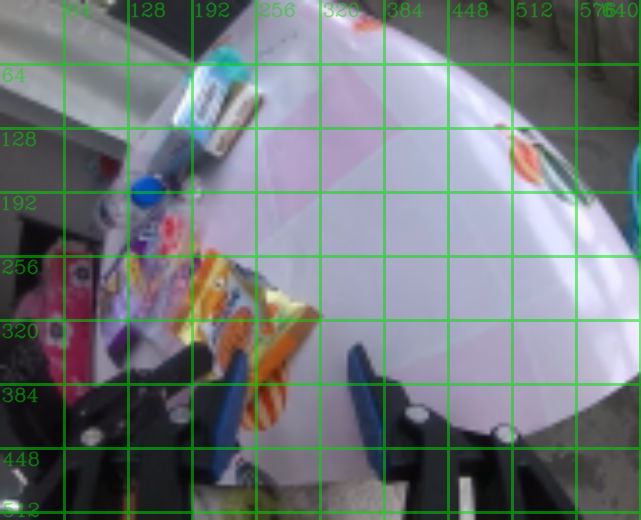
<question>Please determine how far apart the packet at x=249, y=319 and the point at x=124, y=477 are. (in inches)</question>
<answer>about 4.4 inches</answer>
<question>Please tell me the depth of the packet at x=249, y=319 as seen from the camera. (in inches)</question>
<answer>about 6.4 inches</answer>
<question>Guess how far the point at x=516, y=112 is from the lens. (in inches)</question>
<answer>about 4.9 inches</answer>
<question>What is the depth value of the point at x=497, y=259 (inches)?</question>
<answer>about 4.1 inches</answer>
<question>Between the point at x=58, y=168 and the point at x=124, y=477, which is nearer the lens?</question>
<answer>the point at x=124, y=477</answer>
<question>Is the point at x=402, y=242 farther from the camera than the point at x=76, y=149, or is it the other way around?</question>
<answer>the point at x=76, y=149</answer>
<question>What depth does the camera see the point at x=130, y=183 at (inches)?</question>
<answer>about 10.7 inches</answer>
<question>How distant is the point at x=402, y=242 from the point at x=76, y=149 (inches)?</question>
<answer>about 77.0 inches</answer>
